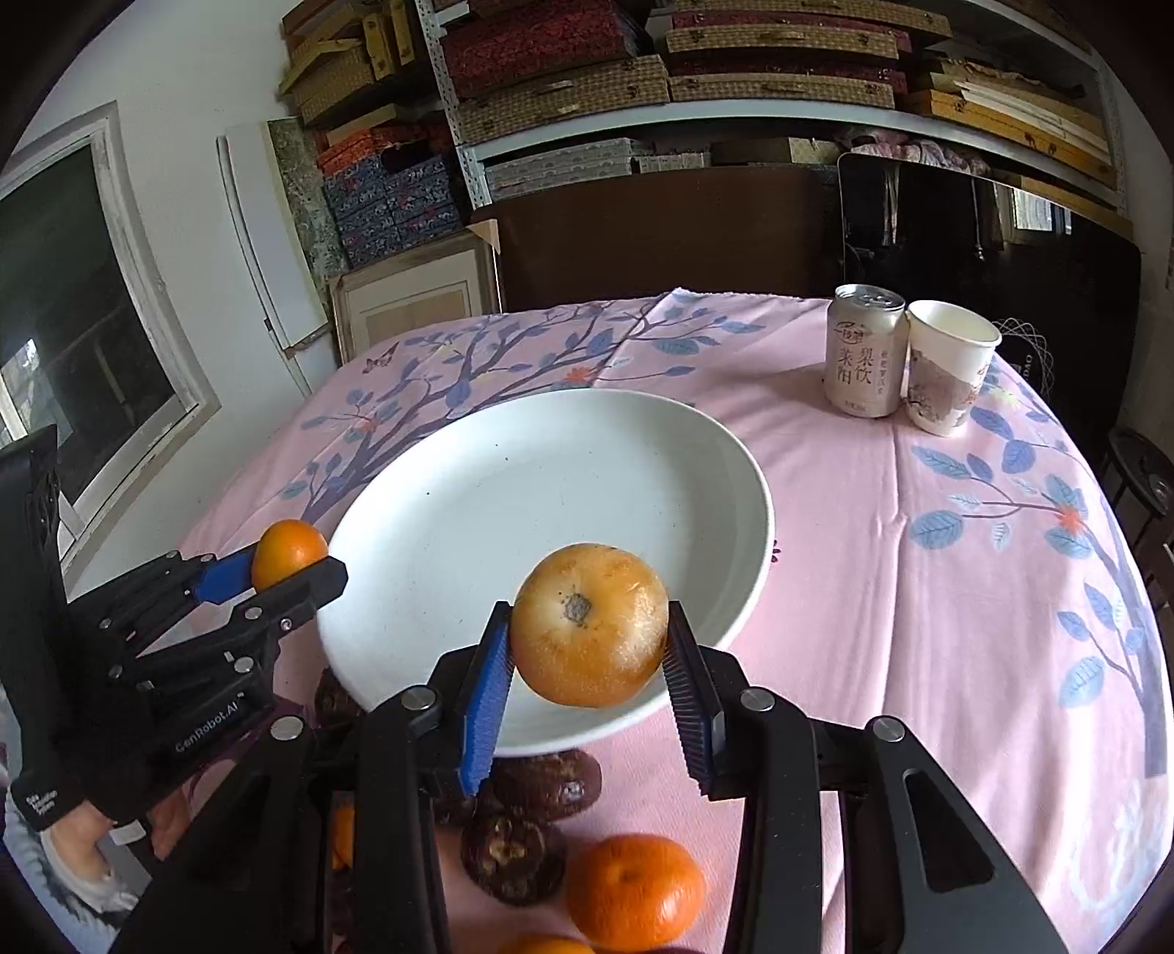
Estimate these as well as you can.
the pale yellow-orange fruit located at [588, 624] width	3.8 centimetres
farthest of the small orange located at [291, 544] and the paper cup located at [952, 343]	the paper cup
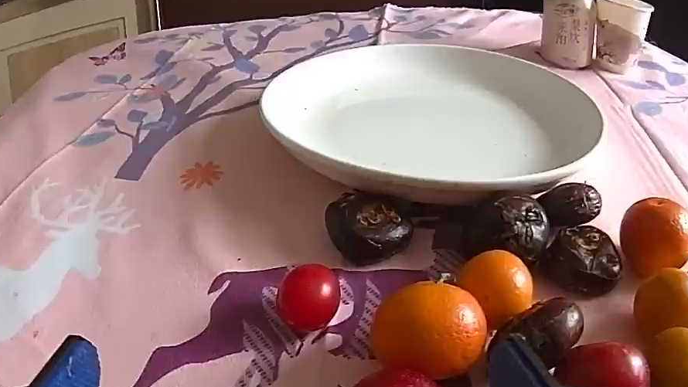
the small red fruit located at [309, 294] width	2.8 centimetres
farthest of the small red fruit located at [309, 294] and the white plate located at [425, 123]	the white plate
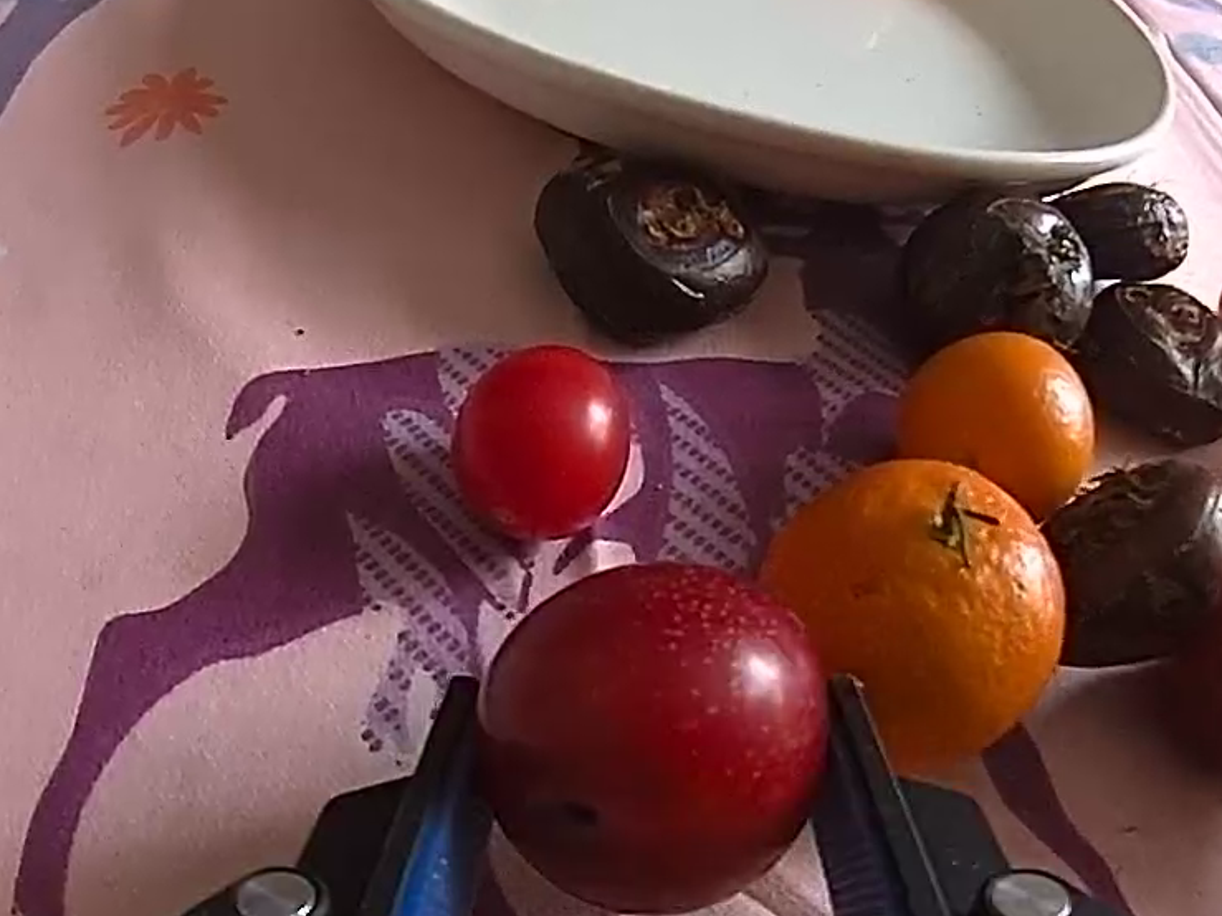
farthest of the white plate located at [665, 22] and the small red fruit located at [657, 710]	the white plate
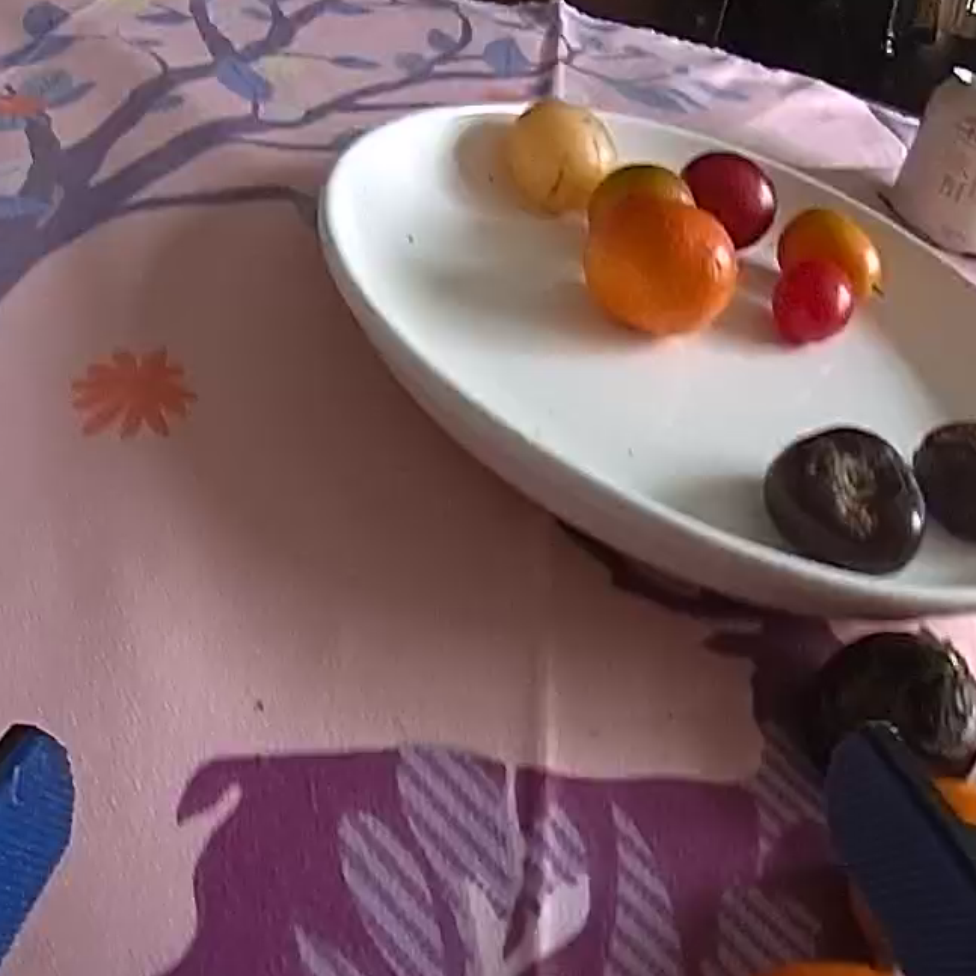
farthest of the small round red tomato-like fruit located at [730, 190] and the small orange located at [655, 258]	the small round red tomato-like fruit
